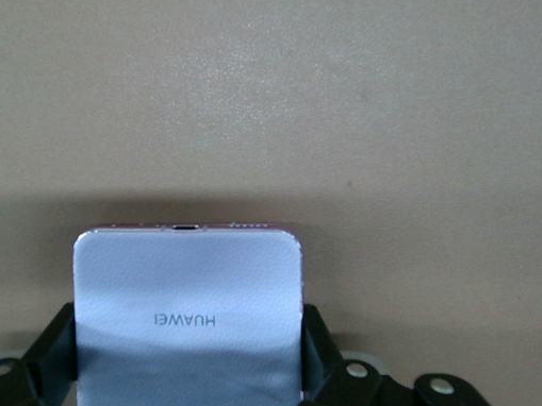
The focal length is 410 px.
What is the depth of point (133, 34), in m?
0.146
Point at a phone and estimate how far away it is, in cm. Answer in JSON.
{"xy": [190, 309], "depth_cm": 12.9}
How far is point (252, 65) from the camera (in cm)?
14.5
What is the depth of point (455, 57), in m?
0.144
